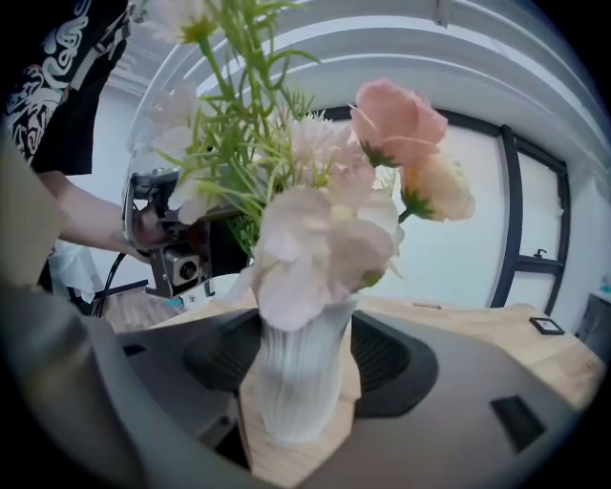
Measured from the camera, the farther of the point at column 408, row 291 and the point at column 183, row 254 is the point at column 408, row 291.
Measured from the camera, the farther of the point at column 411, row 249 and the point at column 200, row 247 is the point at column 411, row 249.
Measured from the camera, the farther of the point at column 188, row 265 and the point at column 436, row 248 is the point at column 436, row 248.
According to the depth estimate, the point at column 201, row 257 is 129 millimeters from the camera.
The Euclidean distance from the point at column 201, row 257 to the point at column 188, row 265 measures 20 millimeters.
